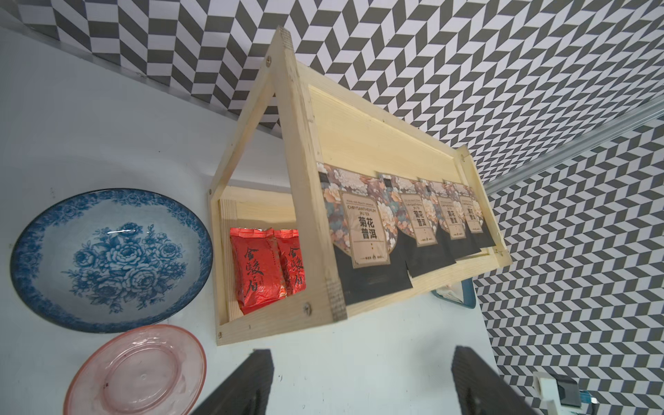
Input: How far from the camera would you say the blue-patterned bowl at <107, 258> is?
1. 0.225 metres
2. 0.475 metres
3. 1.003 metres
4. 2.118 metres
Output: 1
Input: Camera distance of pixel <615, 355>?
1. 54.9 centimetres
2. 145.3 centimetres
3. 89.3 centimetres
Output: 1
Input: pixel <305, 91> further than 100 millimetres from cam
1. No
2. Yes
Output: 2
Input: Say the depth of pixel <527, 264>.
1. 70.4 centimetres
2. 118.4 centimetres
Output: 1
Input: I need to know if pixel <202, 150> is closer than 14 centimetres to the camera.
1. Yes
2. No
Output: 2
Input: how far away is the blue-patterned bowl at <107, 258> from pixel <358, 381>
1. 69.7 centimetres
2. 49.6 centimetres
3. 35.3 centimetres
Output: 3
